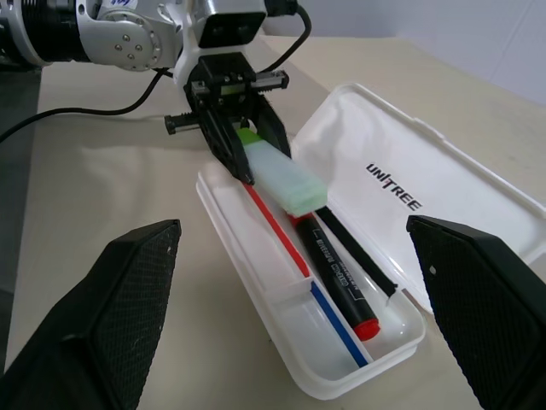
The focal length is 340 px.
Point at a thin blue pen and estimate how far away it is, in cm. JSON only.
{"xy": [337, 327], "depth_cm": 21.0}
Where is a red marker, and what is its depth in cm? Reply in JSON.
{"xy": [341, 278], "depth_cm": 22.4}
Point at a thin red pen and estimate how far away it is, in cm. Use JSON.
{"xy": [275, 224], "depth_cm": 26.1}
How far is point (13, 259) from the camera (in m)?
0.234
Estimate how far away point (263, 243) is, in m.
0.262
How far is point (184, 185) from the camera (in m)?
0.303
